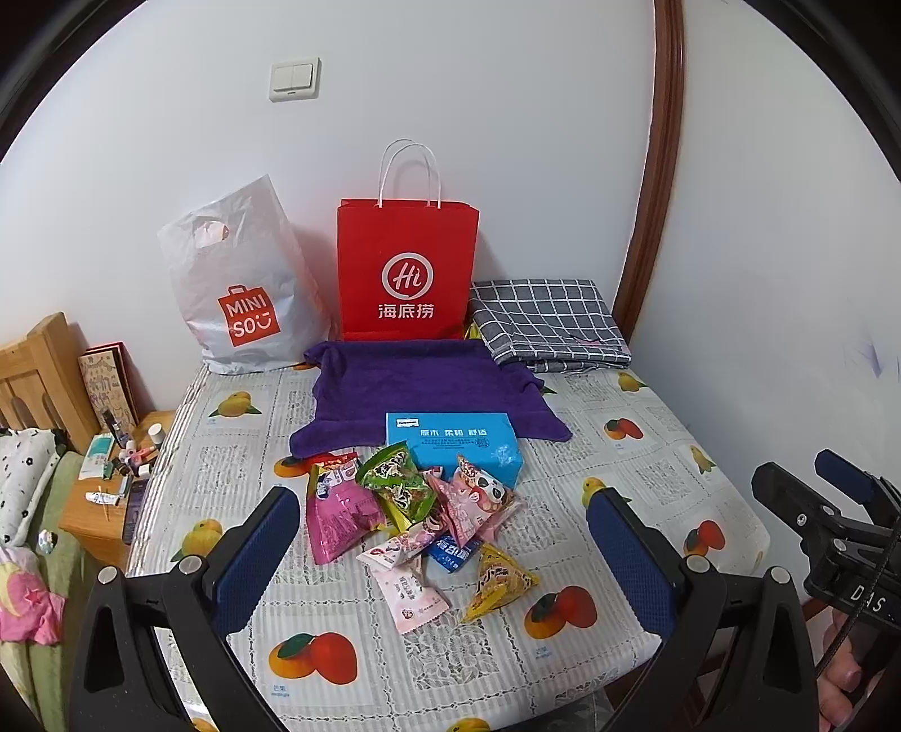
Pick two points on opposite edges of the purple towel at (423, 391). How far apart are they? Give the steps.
Actual size ≈ 34.8 cm
Endpoints: (316, 399), (542, 384)
Size in the image = sqrt((542 - 316)^2 + (399 - 384)^2) = 226 px
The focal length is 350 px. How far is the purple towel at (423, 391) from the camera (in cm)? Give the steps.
Depth = focal length * actual size / size in the image = 350 * 34.8 / 226 = 53.9 cm
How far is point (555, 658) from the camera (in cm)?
24.6
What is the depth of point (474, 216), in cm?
50.8
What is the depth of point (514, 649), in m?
0.255
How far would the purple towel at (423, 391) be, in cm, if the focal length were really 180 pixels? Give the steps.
Depth = focal length * actual size / size in the image = 180 * 34.8 / 226 = 27.7 cm
